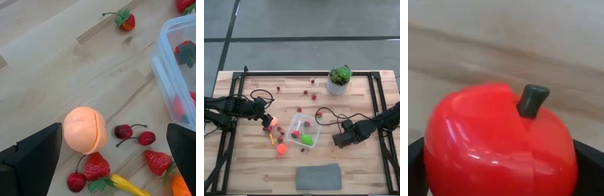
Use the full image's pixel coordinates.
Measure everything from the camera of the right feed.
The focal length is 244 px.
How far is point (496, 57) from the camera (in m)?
0.123
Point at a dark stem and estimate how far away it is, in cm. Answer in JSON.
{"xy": [531, 100], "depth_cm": 8.3}
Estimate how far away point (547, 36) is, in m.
0.119
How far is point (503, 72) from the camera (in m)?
0.125
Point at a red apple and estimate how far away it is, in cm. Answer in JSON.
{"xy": [498, 159], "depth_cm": 7.4}
